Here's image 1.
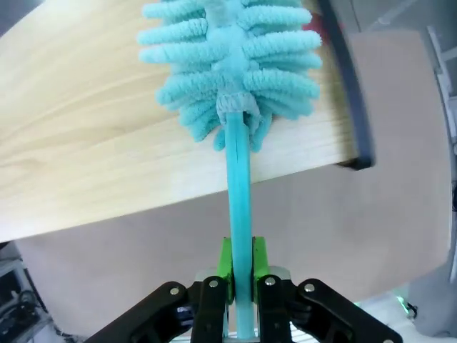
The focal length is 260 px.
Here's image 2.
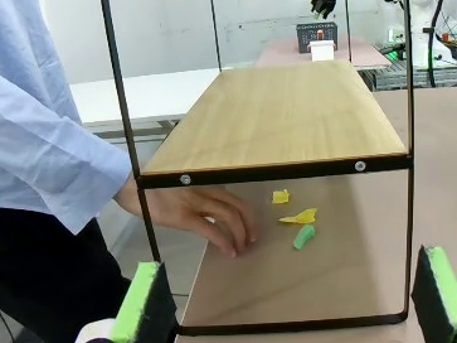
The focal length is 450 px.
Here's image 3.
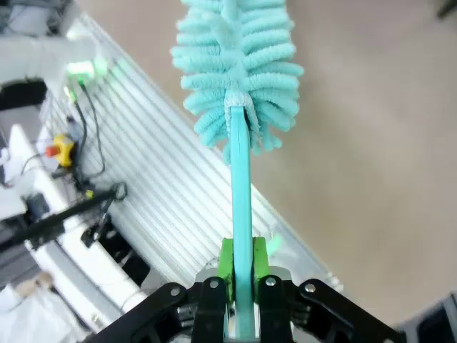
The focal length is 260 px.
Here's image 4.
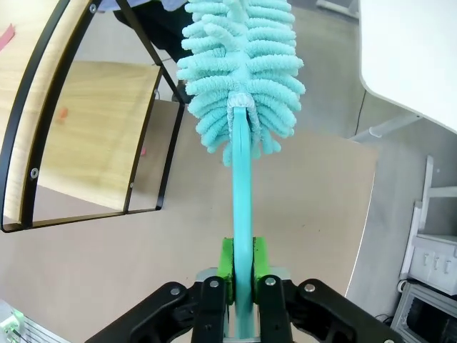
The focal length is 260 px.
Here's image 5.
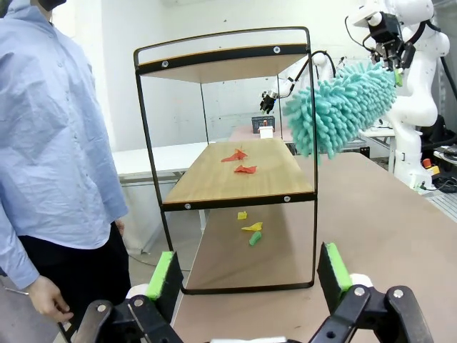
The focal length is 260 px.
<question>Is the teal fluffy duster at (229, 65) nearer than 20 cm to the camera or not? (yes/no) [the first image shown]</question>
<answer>Yes</answer>
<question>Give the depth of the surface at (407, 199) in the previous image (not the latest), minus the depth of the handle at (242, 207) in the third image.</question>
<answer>100.7 cm</answer>
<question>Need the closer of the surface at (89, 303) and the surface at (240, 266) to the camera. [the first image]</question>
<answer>The surface at (240, 266)</answer>
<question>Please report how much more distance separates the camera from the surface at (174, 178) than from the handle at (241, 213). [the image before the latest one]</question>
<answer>36.2 cm</answer>
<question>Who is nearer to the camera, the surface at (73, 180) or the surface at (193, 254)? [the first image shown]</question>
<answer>The surface at (73, 180)</answer>
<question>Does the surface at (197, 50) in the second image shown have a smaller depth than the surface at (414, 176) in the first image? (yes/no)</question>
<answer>No</answer>
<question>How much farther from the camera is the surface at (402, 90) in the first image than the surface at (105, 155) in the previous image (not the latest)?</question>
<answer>6.4 cm</answer>
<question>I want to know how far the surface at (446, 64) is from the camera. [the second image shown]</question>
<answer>182.0 cm</answer>
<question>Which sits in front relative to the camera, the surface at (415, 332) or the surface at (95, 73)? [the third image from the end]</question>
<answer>The surface at (95, 73)</answer>
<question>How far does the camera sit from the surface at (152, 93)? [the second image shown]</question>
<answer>137.9 cm</answer>
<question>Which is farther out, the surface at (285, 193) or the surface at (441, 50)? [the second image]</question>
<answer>The surface at (441, 50)</answer>
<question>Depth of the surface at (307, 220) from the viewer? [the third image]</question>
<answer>37.3 cm</answer>
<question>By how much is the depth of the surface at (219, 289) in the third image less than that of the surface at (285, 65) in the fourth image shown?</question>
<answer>2.5 cm</answer>
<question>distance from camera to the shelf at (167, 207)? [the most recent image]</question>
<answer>33.2 cm</answer>
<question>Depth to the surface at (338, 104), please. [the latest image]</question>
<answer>31.6 cm</answer>
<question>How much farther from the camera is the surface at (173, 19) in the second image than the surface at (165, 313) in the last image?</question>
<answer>325.8 cm</answer>
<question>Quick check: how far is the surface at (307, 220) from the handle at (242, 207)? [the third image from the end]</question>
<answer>27.9 cm</answer>
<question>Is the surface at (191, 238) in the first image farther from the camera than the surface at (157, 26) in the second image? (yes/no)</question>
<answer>No</answer>
